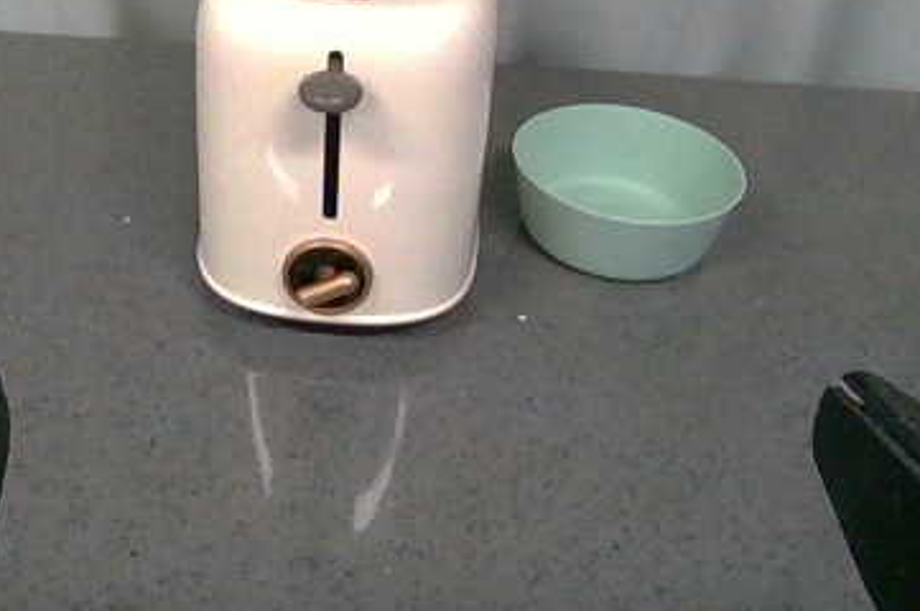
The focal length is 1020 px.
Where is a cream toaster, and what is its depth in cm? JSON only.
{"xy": [345, 77], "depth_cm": 38.4}
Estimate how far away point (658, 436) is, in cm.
42.5
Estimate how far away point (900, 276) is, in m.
0.529
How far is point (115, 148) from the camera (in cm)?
62.6
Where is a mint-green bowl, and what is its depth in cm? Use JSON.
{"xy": [628, 192], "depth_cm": 58.7}
